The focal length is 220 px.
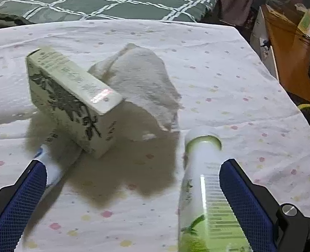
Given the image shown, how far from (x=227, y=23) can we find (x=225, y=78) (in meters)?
2.77

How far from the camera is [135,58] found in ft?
0.75

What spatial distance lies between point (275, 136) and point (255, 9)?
215.9 centimetres

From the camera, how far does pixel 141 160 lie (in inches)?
9.43

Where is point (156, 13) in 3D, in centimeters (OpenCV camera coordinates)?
(2.0, -53.1, 97.0)

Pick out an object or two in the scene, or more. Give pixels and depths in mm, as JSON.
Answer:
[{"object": "long patterned box", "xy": [74, 100], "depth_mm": 187}, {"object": "crumpled white cloth", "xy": [143, 81], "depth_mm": 215}, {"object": "flat folded white towel", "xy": [1, 103], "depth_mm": 235}]

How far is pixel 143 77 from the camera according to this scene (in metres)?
0.22

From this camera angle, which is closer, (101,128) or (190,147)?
(101,128)

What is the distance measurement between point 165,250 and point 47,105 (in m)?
0.19

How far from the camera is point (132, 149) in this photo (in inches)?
9.73

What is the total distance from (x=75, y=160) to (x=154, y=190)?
0.09 metres

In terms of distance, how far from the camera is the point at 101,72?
8.39 inches

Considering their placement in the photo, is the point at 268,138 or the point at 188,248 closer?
the point at 188,248

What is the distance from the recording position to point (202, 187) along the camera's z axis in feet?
0.57

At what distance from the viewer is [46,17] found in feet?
2.94

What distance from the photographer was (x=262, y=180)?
0.24 meters

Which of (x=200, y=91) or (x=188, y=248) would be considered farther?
(x=200, y=91)

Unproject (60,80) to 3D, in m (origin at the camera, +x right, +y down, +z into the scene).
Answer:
(-0.087, -0.041, 0.189)
